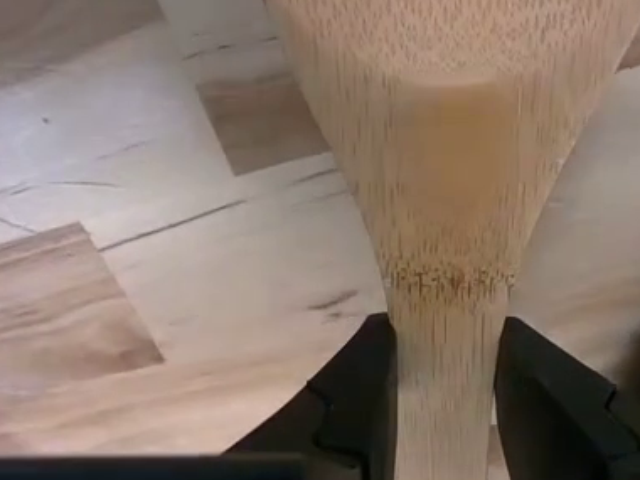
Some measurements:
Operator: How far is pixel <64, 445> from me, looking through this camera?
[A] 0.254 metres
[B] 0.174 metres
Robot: [B] 0.174 metres
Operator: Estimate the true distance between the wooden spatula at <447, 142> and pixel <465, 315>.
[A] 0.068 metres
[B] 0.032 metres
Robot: [B] 0.032 metres
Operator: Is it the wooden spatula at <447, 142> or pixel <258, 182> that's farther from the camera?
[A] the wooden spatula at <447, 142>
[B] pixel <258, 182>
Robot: [B] pixel <258, 182>
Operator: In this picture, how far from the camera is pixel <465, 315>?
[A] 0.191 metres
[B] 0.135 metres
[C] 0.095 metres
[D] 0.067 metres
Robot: [C] 0.095 metres
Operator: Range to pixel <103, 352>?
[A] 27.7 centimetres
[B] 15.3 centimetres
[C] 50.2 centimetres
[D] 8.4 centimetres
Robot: [B] 15.3 centimetres
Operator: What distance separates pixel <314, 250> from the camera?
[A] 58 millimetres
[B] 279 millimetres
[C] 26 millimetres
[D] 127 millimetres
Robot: [D] 127 millimetres
